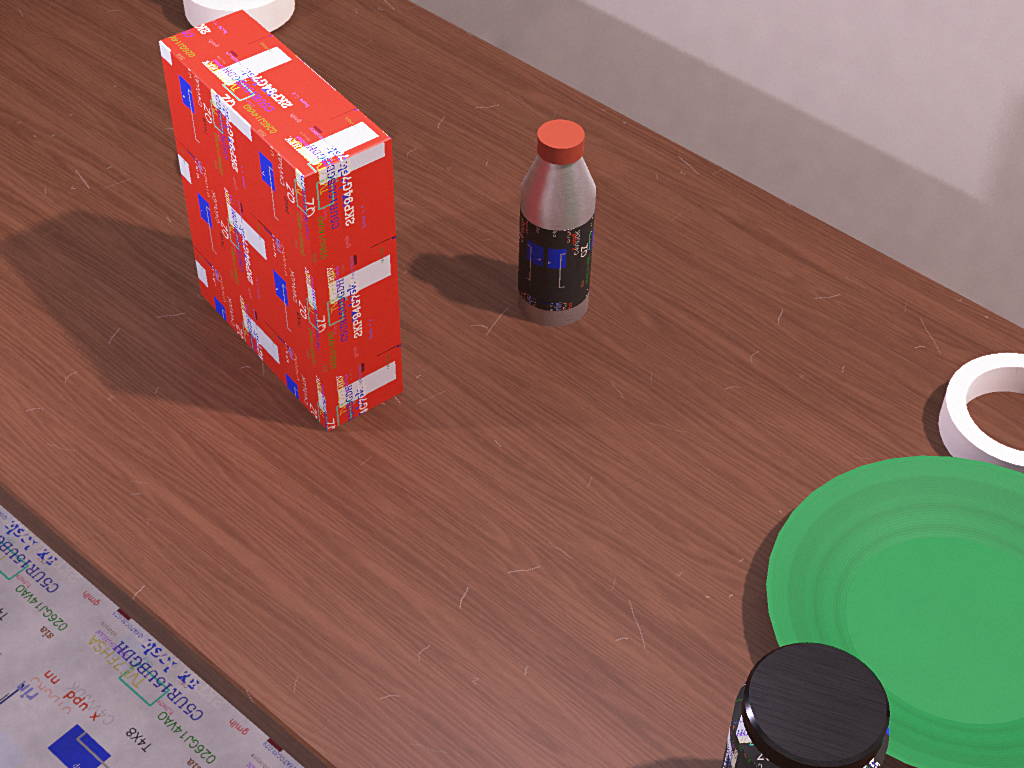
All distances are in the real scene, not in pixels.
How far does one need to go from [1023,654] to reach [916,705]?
0.076 metres

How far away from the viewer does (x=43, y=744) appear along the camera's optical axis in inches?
65.56

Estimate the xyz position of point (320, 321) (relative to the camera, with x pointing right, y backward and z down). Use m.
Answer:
(-0.116, -0.976, -0.038)

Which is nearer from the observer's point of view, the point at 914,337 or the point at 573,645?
the point at 573,645

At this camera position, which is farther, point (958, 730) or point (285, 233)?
point (285, 233)

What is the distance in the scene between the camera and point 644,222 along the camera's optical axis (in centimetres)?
119.5

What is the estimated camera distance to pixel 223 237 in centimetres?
104.4

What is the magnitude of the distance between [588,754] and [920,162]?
77.3 centimetres

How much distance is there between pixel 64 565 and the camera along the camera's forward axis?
1.823m

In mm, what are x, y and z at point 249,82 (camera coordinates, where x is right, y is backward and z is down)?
(-155, -953, -178)

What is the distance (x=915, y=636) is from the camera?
3.084 feet

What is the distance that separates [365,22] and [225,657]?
640 millimetres

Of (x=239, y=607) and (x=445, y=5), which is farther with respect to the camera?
(x=445, y=5)

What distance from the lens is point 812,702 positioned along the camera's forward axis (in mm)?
771

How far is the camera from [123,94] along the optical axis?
1292 millimetres

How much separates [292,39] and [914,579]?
698 mm

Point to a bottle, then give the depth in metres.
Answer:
(556, 228), 1.053 metres

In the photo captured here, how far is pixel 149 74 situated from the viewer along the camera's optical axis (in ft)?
4.301
